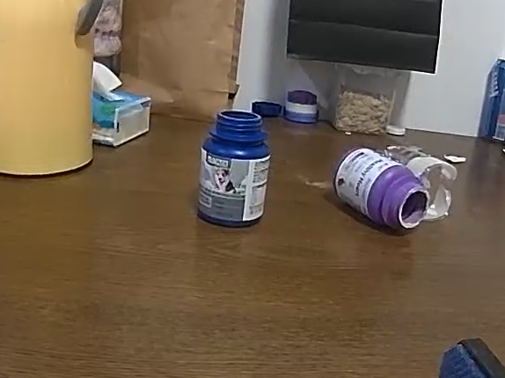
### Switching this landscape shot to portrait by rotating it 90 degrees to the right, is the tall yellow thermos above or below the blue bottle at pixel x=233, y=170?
Above

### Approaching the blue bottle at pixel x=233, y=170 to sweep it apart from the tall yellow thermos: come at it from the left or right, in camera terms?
Left

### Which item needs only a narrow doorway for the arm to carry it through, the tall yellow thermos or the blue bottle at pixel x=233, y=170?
The blue bottle

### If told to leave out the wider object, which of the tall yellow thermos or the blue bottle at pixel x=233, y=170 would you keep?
The blue bottle

